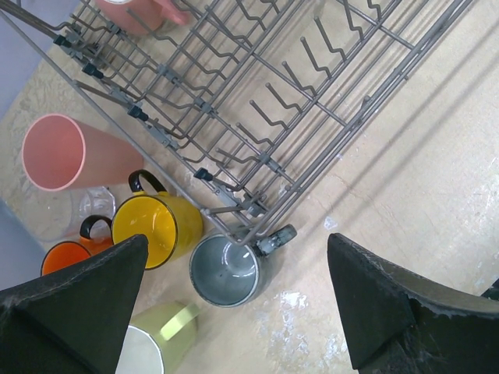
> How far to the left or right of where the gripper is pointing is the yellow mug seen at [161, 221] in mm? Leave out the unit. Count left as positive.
122
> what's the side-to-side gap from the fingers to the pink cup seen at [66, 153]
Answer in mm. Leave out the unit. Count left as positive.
232
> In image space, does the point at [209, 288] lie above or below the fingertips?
Below.
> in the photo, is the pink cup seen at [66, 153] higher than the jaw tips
Yep.
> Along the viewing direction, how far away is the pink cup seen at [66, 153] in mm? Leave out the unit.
388
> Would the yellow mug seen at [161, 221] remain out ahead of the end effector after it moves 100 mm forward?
Yep.
